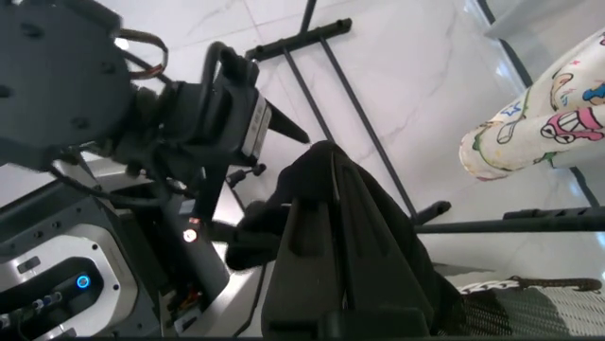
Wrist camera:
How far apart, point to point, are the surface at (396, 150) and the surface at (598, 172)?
The distance is about 0.737 m.
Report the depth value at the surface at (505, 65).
Somewhere near 1.195 m.
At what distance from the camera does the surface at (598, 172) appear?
Roughly 1.075 m.
